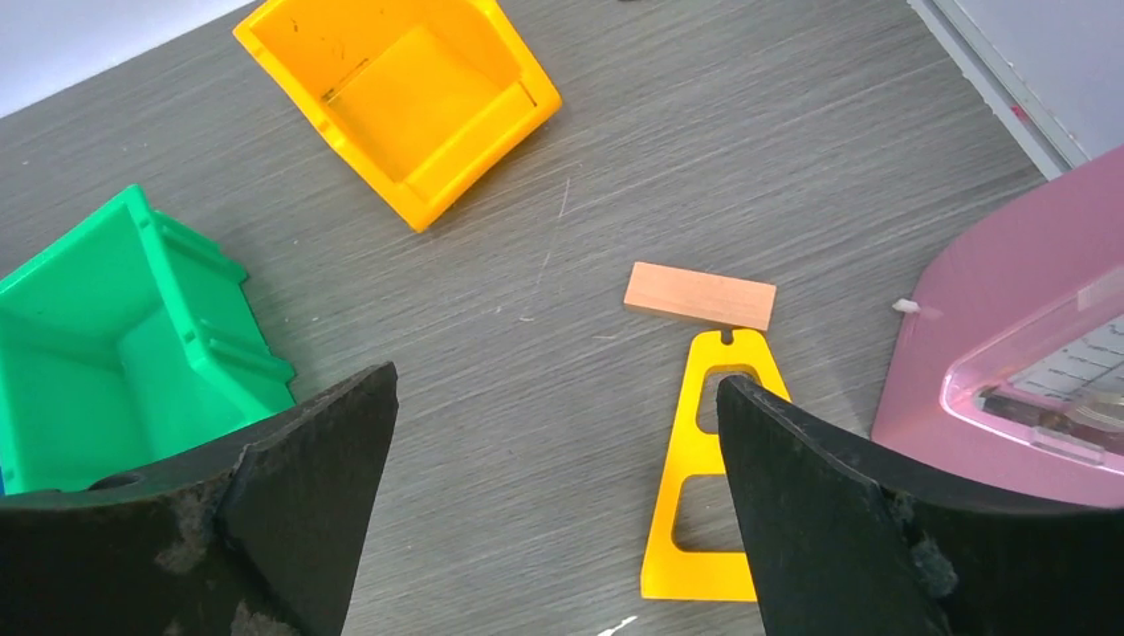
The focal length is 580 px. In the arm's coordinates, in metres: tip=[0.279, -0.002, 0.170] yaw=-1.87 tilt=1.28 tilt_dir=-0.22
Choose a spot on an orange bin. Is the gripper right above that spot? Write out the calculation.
Orange bin: pixel (411, 76)
Spot straight below the gripper: (641, 467)
Error right in the image: about -0.152 m
Error up in the image: about 0.282 m
Image right, in the arm's axes = (cos(yaw), sin(yaw)) = (cos(-1.87), sin(-1.87)) = (-0.295, -0.956)
Image up, in the arm's axes = (-sin(yaw), cos(yaw)) = (0.956, -0.295)
Move = error right * image right + error up * image up = -0.152 * (-0.295, -0.956) + 0.282 * (0.956, -0.295) = (0.314, 0.062) m
Goal = tip + move = (0.279, -0.002) + (0.314, 0.062) = (0.593, 0.060) m
Distance to move = sqrt(0.314^2 + 0.062^2) = 0.320 m
Lined up (within 0.02 m)? 0.320 >= 0.02, so no
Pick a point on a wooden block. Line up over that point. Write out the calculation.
Wooden block: pixel (684, 294)
Spot straight below the gripper: (641, 467)
Error right in the image: about 0.029 m
Error up in the image: about 0.085 m
Image right, in the arm's axes = (cos(yaw), sin(yaw)) = (cos(-1.87), sin(-1.87)) = (-0.295, -0.956)
Image up, in the arm's axes = (-sin(yaw), cos(yaw)) = (0.956, -0.295)
Move = error right * image right + error up * image up = 0.029 * (-0.295, -0.956) + 0.085 * (0.956, -0.295) = (0.073, -0.053) m
Goal = tip + move = (0.279, -0.002) + (0.073, -0.053) = (0.352, -0.055) m
Distance to move = sqrt(0.073^2 + (-0.053)^2) = 0.090 m
Lined up before moving (within 0.02 m)? 0.090 >= 0.02, so no
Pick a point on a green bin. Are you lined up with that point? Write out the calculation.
Green bin: pixel (142, 371)
Spot straight below the gripper: (641, 467)
Error right in the image: about -0.335 m
Error up in the image: about 0.072 m
Image right, in the arm's axes = (cos(yaw), sin(yaw)) = (cos(-1.87), sin(-1.87)) = (-0.295, -0.956)
Image up, in the arm's axes = (-sin(yaw), cos(yaw)) = (0.956, -0.295)
Move = error right * image right + error up * image up = -0.335 * (-0.295, -0.956) + 0.072 * (0.956, -0.295) = (0.168, 0.299) m
Goal = tip + move = (0.279, -0.002) + (0.168, 0.299) = (0.447, 0.297) m
Distance to move = sqrt(0.168^2 + 0.299^2) = 0.343 m
Lined up (within 0.02 m)? 0.343 >= 0.02, so no
